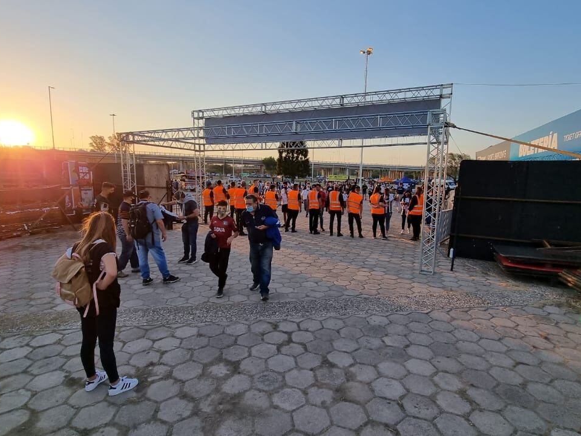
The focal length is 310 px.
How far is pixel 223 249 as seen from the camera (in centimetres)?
515

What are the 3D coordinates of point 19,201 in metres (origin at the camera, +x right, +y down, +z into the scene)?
(-9.08, -0.54, 10.75)

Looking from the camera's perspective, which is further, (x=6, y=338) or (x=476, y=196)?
(x=476, y=196)

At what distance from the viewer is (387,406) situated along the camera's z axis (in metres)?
2.71

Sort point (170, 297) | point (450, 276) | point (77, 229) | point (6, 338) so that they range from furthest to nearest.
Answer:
point (77, 229)
point (450, 276)
point (170, 297)
point (6, 338)

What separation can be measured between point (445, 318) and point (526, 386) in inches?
57.6

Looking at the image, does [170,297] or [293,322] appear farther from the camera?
[170,297]

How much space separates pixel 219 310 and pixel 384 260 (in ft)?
14.8

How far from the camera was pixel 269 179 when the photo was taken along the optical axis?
71161 mm

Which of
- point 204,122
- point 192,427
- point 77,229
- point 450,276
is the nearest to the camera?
point 192,427

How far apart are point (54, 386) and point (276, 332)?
2.29m

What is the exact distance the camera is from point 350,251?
861cm

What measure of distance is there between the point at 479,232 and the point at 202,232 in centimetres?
893

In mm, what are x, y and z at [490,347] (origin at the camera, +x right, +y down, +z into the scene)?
(2413, 1562, 3633)

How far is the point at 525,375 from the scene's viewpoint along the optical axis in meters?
3.11

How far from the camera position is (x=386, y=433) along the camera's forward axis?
2.41 meters

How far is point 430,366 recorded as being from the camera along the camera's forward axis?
129 inches

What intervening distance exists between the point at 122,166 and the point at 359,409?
563 inches

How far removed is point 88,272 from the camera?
262 cm

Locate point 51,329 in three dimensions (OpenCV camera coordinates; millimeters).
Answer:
(-3083, 1440, 4126)

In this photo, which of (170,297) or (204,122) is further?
(204,122)

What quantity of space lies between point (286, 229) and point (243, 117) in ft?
24.5

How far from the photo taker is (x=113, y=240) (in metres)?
2.80
